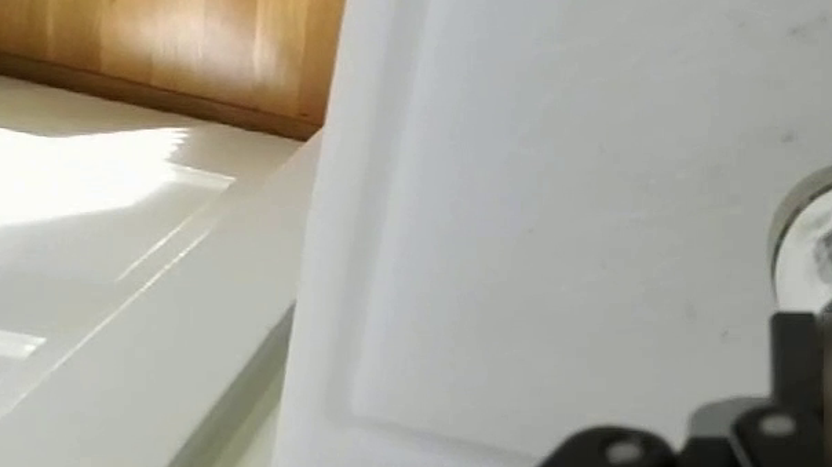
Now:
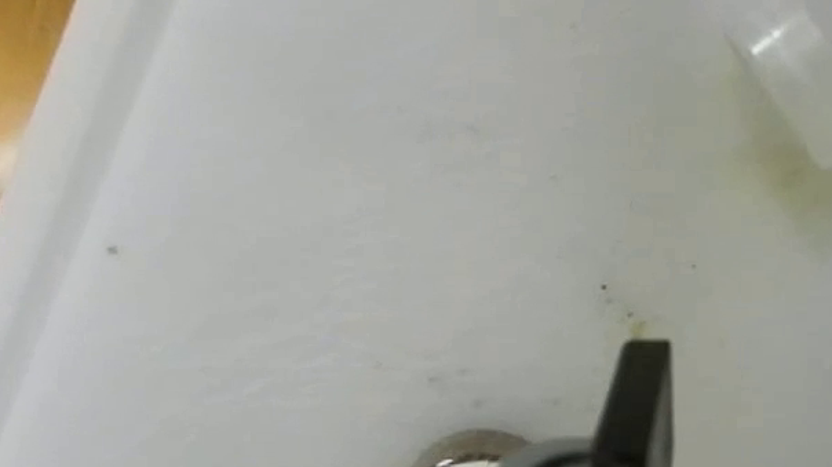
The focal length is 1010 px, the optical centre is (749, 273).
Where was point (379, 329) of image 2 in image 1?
out of view
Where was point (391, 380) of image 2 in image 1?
[754, 39]
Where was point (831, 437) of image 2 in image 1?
out of view
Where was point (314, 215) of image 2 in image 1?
out of view
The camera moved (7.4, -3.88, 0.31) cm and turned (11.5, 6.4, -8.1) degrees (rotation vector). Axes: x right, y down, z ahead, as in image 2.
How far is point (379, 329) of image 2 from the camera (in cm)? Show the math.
In image 1: out of view, so can't triangulate
Depth ≈ 27.4 cm
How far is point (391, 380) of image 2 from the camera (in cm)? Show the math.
In image 1: (754, 39)
Lens distortion: small
Corrected for the turn = (754, 39) rotated by (-11.5, -6.4, 8.1) degrees = (660, 240)
Disparity in x = 660 - 391 = 269 px
Pixels from centre = 660 - 749 = -89 px
Depth = (focal length * move right - pixels from centre * move ahead) / disparity = (1010 * 7.4 - (-89) * 0.31) / 269 = (7474 - (-27.59)) / 269 = 7501.59 / 269 = 27.9 cm
